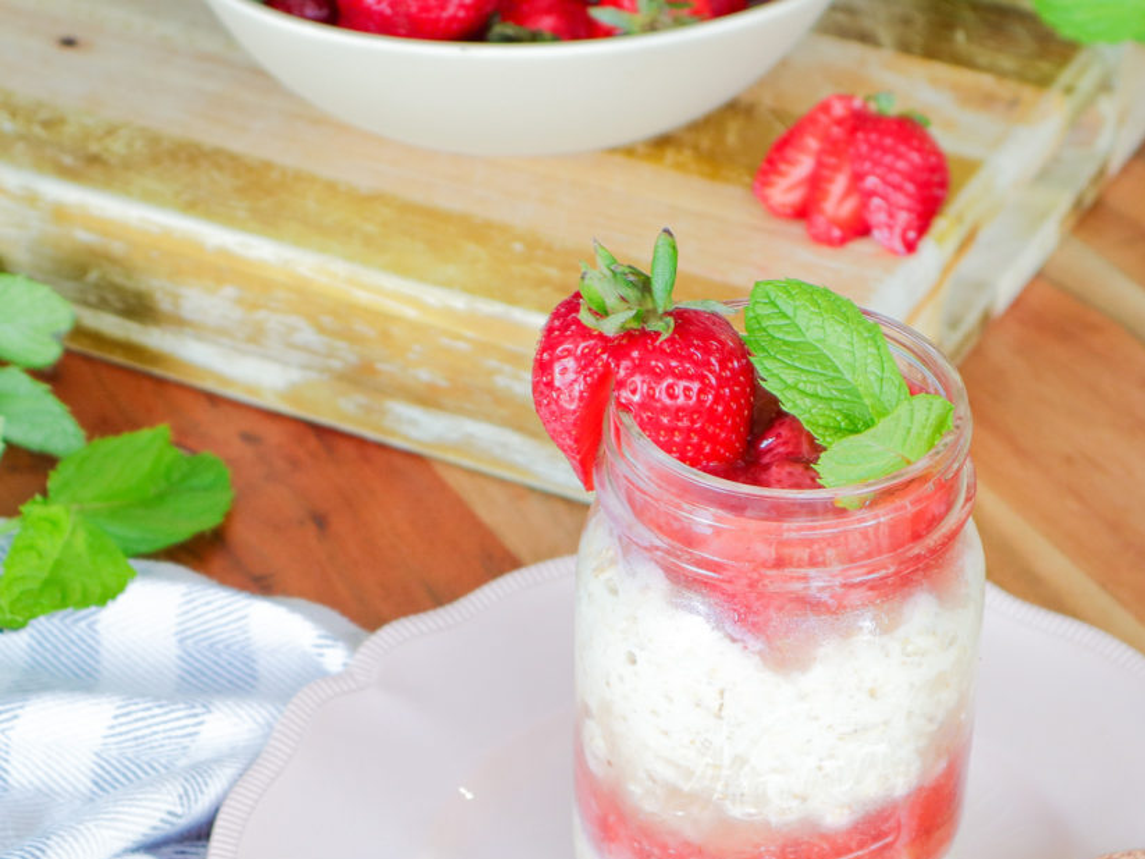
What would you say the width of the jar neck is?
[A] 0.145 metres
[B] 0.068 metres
[B] 0.068 metres
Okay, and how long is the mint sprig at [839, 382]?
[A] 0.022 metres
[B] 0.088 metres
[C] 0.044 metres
[C] 0.044 metres
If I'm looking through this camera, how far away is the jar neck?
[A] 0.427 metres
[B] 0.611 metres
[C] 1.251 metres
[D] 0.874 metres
[A] 0.427 metres
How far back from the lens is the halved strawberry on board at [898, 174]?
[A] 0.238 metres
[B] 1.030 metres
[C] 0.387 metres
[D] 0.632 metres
[D] 0.632 metres
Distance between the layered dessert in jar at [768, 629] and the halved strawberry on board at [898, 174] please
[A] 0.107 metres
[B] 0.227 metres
[B] 0.227 metres
